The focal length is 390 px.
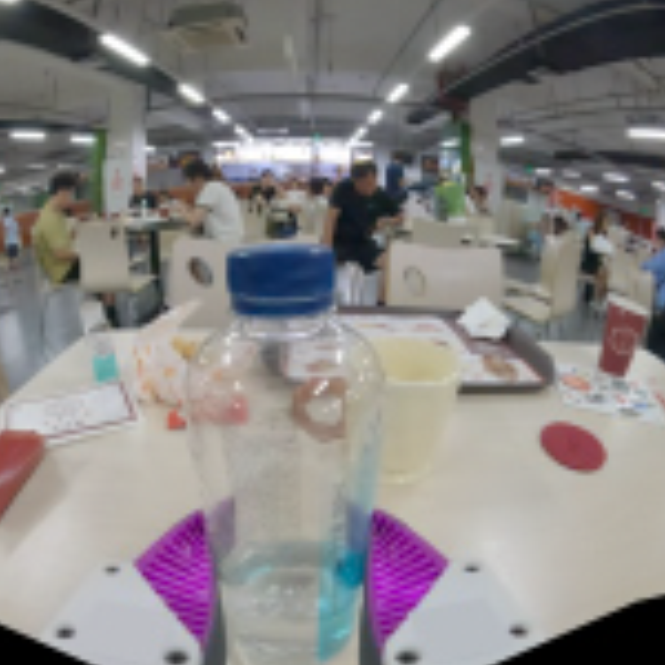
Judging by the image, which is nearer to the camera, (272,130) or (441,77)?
(441,77)

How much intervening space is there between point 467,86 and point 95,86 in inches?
237.05

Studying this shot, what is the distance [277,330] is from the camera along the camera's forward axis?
3.51 inches

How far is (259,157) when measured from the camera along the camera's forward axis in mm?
7280

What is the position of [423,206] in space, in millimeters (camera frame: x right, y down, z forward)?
(624, -856, 2479)

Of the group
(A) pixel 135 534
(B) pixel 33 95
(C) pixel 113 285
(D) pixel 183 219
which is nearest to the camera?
(A) pixel 135 534

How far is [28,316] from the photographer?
3.047 metres

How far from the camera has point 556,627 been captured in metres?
0.161

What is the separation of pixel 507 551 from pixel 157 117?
8471 mm

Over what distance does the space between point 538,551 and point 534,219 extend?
779.2 cm

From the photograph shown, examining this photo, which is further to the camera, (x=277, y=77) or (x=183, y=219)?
(x=277, y=77)

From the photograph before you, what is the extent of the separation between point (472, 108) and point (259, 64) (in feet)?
12.553

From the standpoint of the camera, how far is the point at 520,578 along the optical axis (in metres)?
0.209

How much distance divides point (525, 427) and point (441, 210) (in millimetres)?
2385

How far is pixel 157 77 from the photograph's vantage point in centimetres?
420.8

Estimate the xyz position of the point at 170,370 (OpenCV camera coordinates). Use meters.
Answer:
(-0.172, 0.039, 0.388)

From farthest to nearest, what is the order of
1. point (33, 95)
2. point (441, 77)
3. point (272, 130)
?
point (272, 130), point (441, 77), point (33, 95)

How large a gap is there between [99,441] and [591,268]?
493.3 cm

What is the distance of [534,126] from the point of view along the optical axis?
622.4 cm

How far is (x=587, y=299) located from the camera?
4.255 metres

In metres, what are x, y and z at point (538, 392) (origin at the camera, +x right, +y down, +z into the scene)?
(0.285, 0.076, 0.473)

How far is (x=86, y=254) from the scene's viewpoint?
1.954 metres

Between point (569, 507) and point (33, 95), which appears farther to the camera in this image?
point (33, 95)
